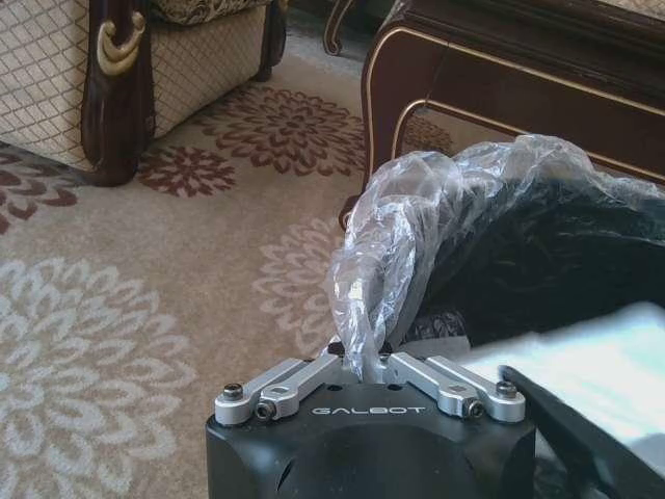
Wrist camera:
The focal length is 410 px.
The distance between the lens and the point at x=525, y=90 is 65.4 centimetres.
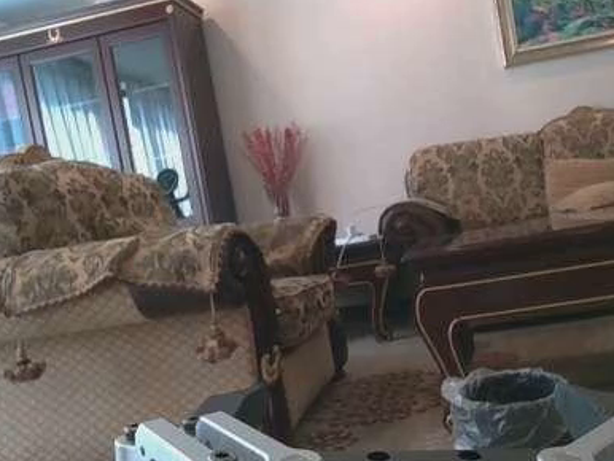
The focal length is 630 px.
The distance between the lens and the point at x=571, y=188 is 312.4 centimetres.
